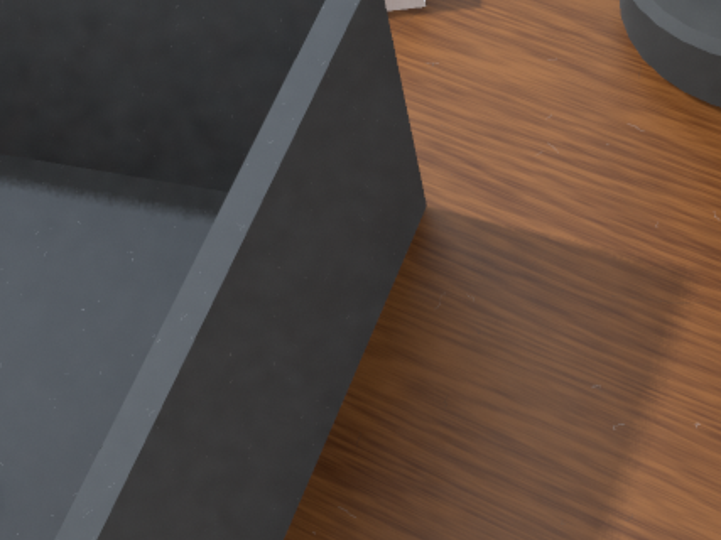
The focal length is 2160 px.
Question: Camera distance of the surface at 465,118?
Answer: ~32.3 inches

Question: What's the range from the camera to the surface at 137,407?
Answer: ~23.7 inches

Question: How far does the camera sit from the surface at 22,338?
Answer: ~30.8 inches

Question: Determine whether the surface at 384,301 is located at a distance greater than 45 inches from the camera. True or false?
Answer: False

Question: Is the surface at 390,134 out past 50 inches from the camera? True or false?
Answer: False

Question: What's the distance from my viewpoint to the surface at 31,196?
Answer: ~32.5 inches

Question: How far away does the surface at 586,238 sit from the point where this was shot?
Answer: ~30.4 inches

